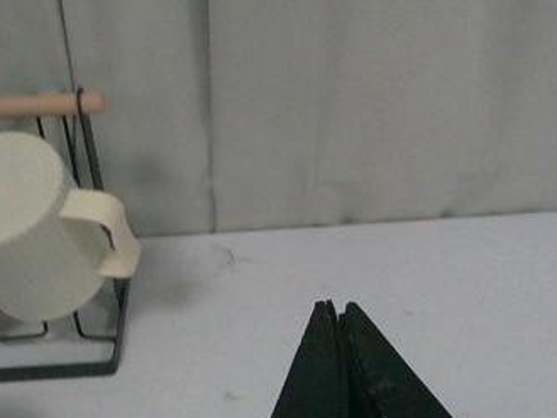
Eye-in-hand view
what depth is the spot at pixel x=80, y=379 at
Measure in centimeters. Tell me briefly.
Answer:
Relative to the camera, the spot at pixel x=80, y=379 sits at a depth of 45.6 cm.
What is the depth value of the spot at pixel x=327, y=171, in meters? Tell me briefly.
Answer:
Along the camera's viewing axis, the spot at pixel x=327, y=171 is 0.545 m out.
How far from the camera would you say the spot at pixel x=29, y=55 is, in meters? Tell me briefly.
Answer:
From the lens, the spot at pixel x=29, y=55 is about 0.436 m away.
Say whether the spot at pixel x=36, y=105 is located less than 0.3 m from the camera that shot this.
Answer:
Nope.
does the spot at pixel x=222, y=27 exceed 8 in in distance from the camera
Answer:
Yep.
